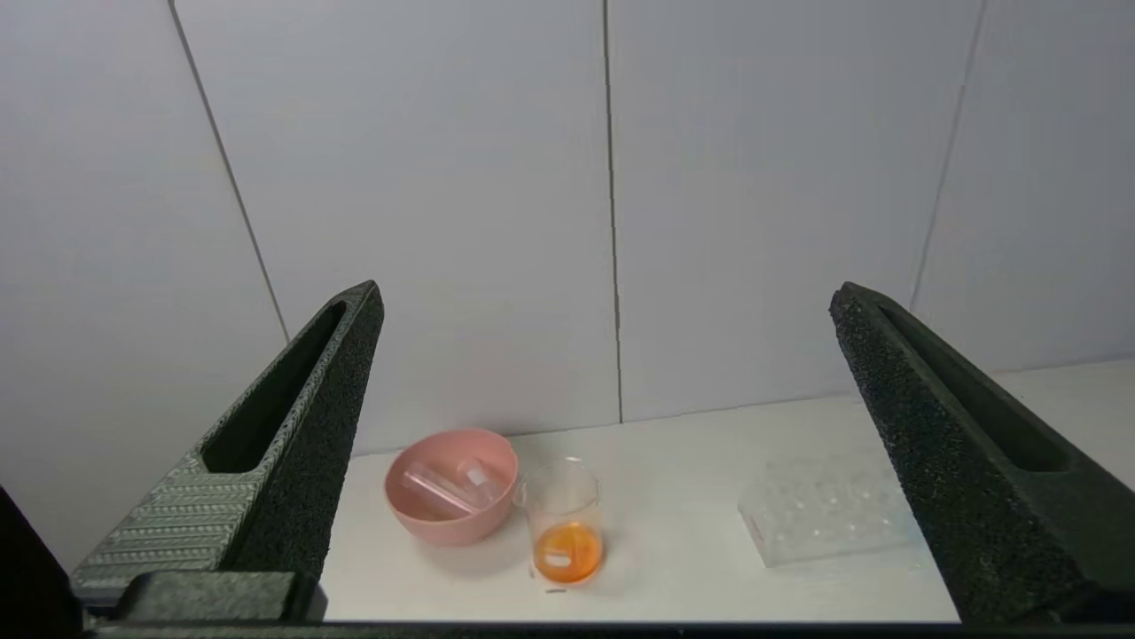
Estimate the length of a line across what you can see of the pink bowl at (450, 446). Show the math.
Actual span ≈ 13.7 cm
Opposite edges: (451, 431), (451, 546)
Span in pixels = 546 - 431 = 115 px
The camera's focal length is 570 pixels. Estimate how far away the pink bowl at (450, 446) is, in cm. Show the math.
Depth = focal length · actual span / span in pixels = 570 · 13.7 / 115 = 67.9 cm
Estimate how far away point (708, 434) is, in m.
0.753
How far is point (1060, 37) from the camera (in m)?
0.600
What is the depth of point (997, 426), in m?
0.080
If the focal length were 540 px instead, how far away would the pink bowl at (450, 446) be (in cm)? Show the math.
Depth = focal length · actual span / span in pixels = 540 · 13.7 / 115 = 64.3 cm
